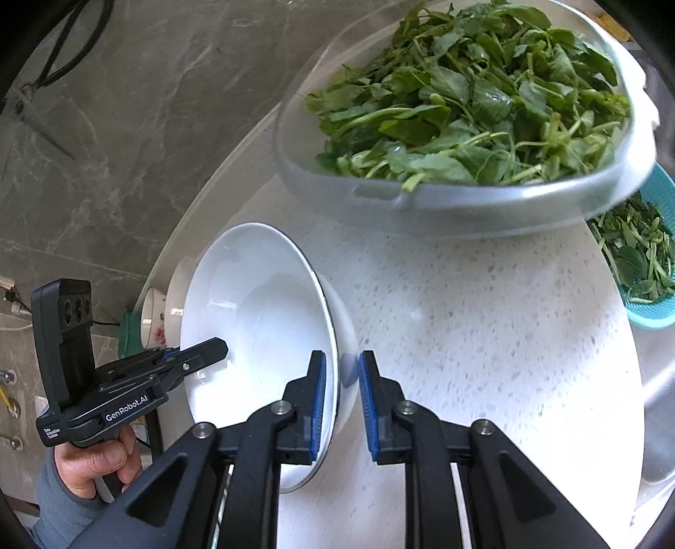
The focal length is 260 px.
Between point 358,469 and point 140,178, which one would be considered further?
point 140,178

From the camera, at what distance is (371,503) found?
14.4 cm

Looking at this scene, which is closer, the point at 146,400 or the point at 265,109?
the point at 146,400

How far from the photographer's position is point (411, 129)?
11.0cm

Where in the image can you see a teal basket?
[650,270]

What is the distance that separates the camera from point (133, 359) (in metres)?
0.16

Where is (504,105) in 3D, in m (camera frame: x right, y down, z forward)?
(0.076, -0.085, 0.076)

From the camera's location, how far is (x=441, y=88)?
9.2cm

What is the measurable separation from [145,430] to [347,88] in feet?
2.30

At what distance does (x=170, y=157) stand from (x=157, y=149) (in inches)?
0.83

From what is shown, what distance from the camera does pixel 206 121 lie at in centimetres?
20.7

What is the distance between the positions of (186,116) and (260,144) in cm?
9.3

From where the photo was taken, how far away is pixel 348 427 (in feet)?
0.56

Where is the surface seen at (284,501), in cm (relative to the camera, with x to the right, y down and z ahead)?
(-5.3, 21.0, 19.0)

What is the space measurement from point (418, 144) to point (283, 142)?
81 millimetres

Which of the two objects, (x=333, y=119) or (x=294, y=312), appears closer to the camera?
(x=333, y=119)

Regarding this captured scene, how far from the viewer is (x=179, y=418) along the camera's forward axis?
36.7 cm

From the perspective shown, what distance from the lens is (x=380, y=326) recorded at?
17.4cm
